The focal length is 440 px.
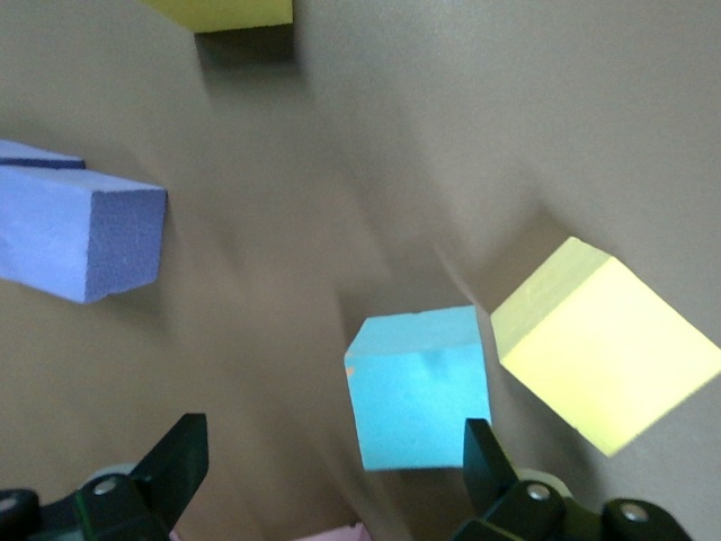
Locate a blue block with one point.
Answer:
(418, 386)

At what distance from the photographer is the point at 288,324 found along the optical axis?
0.870ft

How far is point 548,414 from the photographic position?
244 millimetres

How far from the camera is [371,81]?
22.8 centimetres

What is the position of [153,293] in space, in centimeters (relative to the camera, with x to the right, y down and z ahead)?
(-13.5, 1.2, 27.9)

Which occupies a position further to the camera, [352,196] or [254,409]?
[254,409]

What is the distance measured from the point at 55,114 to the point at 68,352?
0.520ft

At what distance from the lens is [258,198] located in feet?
0.831

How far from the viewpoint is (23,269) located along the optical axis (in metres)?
0.225

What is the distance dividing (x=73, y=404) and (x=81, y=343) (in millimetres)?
49

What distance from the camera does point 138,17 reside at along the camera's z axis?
247mm

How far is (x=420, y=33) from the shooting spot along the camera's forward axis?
219mm

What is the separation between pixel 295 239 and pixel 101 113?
0.143 m

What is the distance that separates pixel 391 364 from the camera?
196 mm

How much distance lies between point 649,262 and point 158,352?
29.4 cm

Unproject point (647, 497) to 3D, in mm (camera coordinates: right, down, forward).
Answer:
(158, 124, 242)

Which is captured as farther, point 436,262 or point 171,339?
point 171,339

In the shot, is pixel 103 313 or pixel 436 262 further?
pixel 103 313
